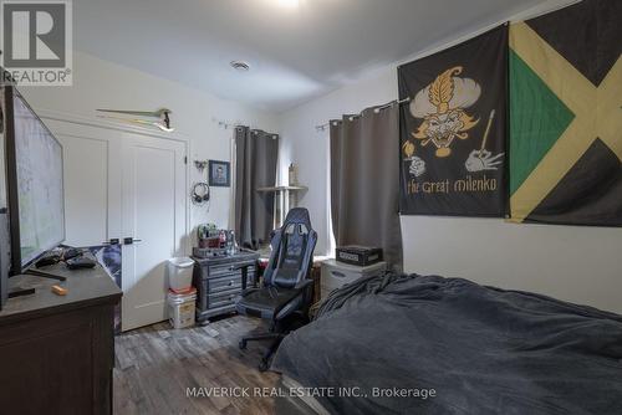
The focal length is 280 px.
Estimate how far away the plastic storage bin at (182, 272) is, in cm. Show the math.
Opposite edges: (181, 256), (181, 292)
Real span across the line of sight ~ 37.5 cm
Span in pixels = 292 - 256 = 36 px
Distance = focal length * real span / span in pixels = 280 * 37.5 / 36 = 291.7 cm
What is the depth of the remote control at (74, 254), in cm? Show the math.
Opposite edges: (62, 259), (84, 251)
Real span across the line of sight ~ 13.3 cm
Span in pixels = sqrt((84 - 62)**2 + (259 - 251)**2) = 23 px
Distance = focal length * real span / span in pixels = 280 * 13.3 / 23 = 161.9 cm
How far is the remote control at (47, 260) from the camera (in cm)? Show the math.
Opposite edges: (34, 263), (60, 257)
Real span across the line of sight ~ 13.3 cm
Span in pixels = sqrt((60 - 34)**2 + (263 - 257)**2) = 27 px
Distance = focal length * real span / span in pixels = 280 * 13.3 / 27 = 137.9 cm
